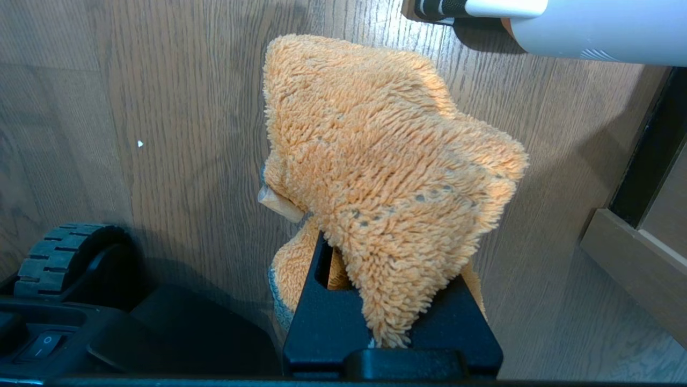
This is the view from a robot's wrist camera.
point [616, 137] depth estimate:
0.41 m
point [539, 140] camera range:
0.41 m
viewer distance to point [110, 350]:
0.28 m
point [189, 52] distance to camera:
0.38 m
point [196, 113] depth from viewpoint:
0.40 m
